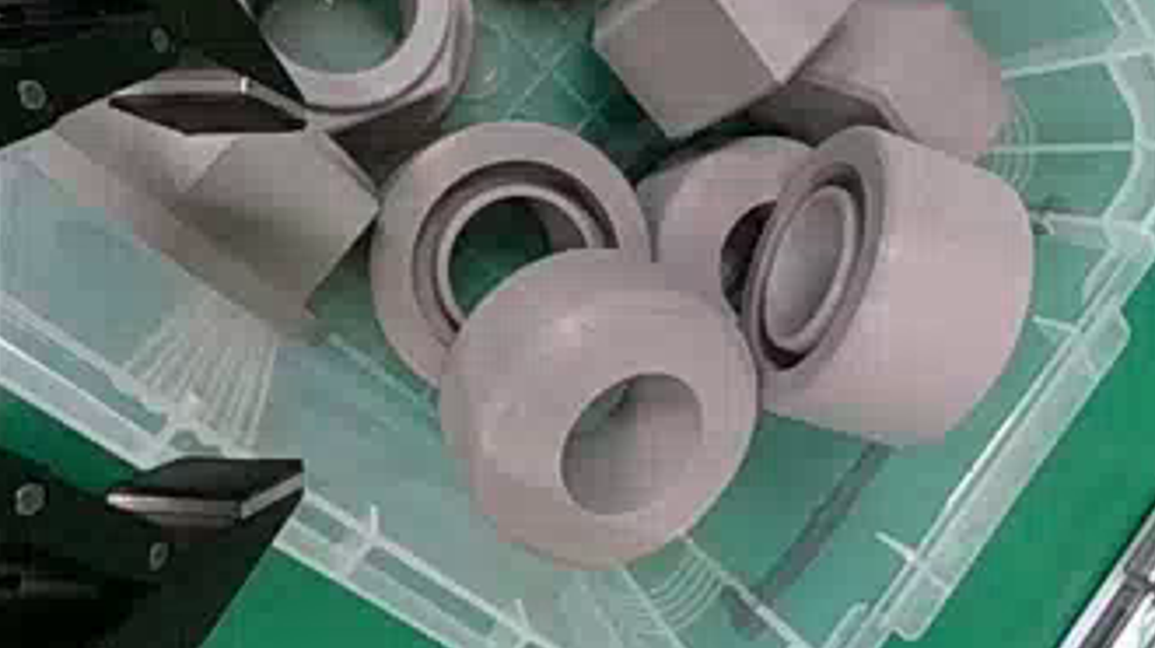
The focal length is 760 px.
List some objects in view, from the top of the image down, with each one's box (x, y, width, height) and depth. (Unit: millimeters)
- gray plastic pipe fitting: [32, 105, 346, 231]; 197 mm
- gray plastic pipe fitting: [371, 123, 280, 259]; 266 mm
- gray plastic pipe fitting: [742, 126, 290, 319]; 207 mm
- gray plastic pipe fitting: [637, 137, 175, 171]; 281 mm
- gray plastic pipe fitting: [441, 252, 319, 315]; 239 mm

